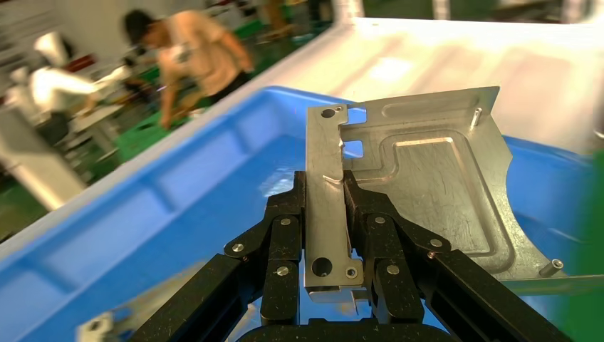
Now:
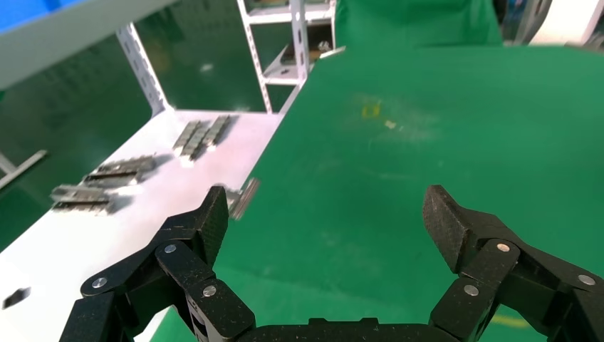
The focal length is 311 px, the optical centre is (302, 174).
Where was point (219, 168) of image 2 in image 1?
hidden
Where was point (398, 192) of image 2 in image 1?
out of view
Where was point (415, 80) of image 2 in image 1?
out of view
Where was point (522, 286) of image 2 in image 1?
on the gripper
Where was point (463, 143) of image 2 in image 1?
out of view
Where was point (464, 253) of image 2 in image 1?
on the gripper
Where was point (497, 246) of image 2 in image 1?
on the gripper
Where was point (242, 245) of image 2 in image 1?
out of view
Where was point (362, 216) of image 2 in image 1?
out of view
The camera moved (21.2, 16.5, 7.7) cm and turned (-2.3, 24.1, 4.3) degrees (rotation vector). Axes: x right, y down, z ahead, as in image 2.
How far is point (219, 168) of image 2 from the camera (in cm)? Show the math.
Match in image 1: hidden, so can't triangulate
Depth by eye ≈ 67.7 cm
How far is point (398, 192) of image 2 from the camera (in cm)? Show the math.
Match in image 1: out of view, so can't triangulate
Depth by eye ≈ 41.7 cm
